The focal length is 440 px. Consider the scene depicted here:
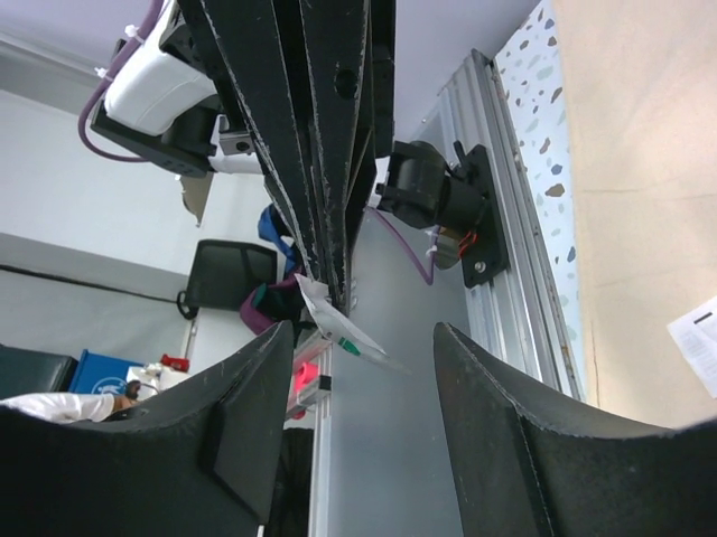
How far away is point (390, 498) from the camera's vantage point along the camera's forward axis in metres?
0.597

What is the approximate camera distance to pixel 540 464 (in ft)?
0.188

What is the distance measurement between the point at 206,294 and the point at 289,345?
2402 mm

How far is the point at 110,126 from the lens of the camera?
0.418m

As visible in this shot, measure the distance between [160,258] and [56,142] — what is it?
828mm

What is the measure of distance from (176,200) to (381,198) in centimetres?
232.1

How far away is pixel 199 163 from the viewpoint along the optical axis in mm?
469

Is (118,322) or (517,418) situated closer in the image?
(517,418)

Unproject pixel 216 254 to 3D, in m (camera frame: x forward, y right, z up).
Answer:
(2.444, -0.836, 0.117)

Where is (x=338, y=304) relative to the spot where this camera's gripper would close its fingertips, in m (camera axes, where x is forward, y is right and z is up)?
(0.009, -0.009, 0.007)

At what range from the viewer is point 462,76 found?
0.706 m

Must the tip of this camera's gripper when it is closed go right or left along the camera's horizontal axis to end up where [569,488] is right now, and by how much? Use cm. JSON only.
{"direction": "right", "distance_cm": 2.7}

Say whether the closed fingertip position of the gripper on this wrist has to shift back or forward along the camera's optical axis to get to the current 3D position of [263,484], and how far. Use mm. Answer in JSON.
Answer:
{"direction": "back", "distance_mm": 45}

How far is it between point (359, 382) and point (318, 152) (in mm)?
667

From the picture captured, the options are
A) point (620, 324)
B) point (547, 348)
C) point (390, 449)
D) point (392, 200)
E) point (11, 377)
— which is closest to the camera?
point (620, 324)

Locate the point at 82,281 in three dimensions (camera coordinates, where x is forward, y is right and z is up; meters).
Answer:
(2.429, -1.587, -0.033)

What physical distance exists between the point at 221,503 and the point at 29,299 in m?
2.828

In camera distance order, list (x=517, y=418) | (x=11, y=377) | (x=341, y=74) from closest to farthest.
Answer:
(x=517, y=418), (x=341, y=74), (x=11, y=377)

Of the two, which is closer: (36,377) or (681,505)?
(681,505)

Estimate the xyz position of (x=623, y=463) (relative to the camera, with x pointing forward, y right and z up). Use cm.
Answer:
(4.5, 2.6, -1.9)

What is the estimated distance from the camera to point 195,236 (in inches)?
98.07

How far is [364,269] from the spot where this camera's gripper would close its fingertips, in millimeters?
736

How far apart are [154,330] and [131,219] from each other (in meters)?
0.633

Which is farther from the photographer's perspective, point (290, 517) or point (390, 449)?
point (290, 517)

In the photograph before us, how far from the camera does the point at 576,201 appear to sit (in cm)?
43.5

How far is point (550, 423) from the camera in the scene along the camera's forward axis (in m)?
0.062

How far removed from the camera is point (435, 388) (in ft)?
1.865
